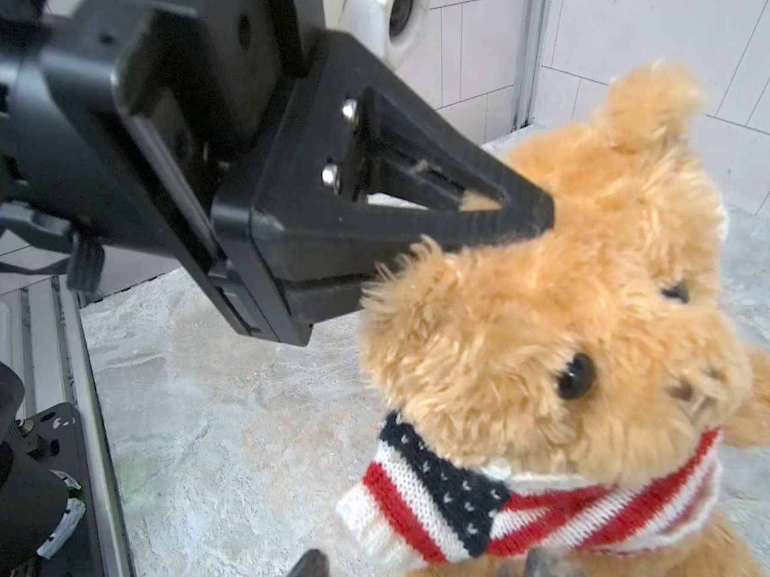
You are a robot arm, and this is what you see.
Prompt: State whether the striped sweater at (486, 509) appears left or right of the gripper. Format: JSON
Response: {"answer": "right"}

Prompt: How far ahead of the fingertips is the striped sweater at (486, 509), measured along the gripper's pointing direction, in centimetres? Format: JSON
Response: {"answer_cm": 3.2}

